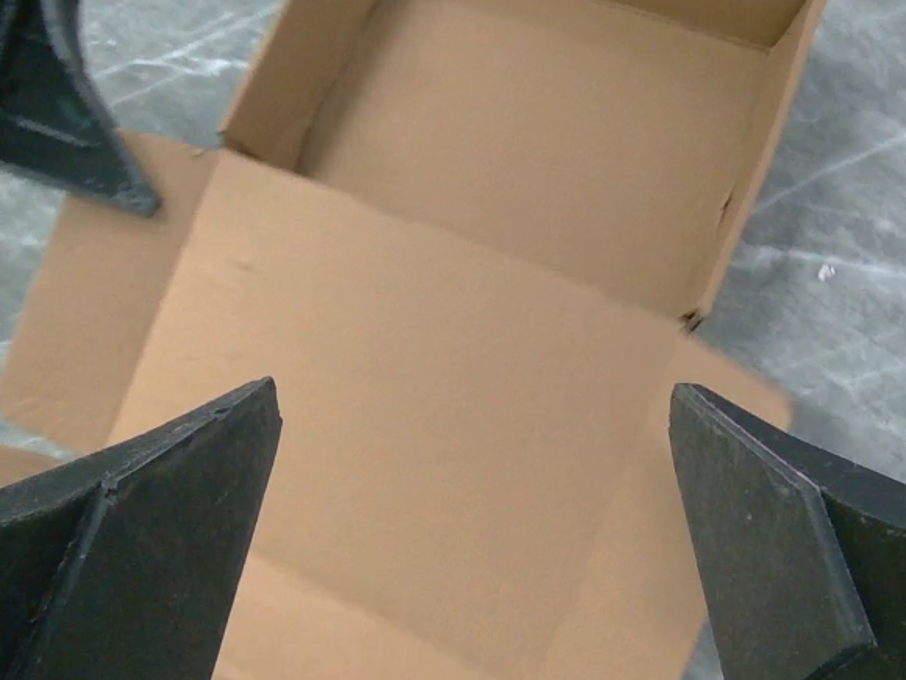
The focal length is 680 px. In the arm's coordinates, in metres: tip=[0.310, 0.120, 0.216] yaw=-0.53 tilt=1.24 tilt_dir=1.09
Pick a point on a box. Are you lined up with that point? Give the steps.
Box: at (439, 249)
Where the gripper would land if lowered vertically: (541, 488)
Offset right in the image ≈ -0.045 m
Offset up in the image ≈ 0.111 m
Image right, in the arm's axes = (cos(yaw), sin(yaw)) = (cos(-0.53), sin(-0.53)) = (0.863, -0.506)
Image up, in the arm's axes = (-sin(yaw), cos(yaw)) = (0.506, 0.863)
Move = offset right × image right + offset up × image up = -0.045 × (0.863, -0.506) + 0.111 × (0.506, 0.863) = (0.017, 0.119) m
New position = tip + move = (0.310, 0.120) + (0.017, 0.119) = (0.327, 0.239) m
Distance to move = √(0.017² + 0.119²) = 0.120 m
Lined up (within 0.02 m)? 0.120 ≥ 0.02, so no
